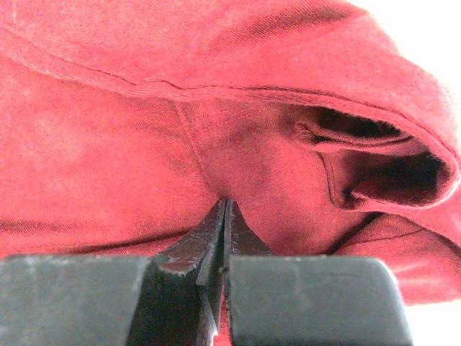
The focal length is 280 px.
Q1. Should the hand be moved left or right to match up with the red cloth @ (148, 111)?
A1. left

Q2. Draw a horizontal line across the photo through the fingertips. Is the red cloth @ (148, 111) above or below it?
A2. Above.

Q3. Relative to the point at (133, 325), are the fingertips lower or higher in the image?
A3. Higher.

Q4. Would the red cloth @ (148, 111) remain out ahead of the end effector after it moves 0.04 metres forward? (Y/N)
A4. N.

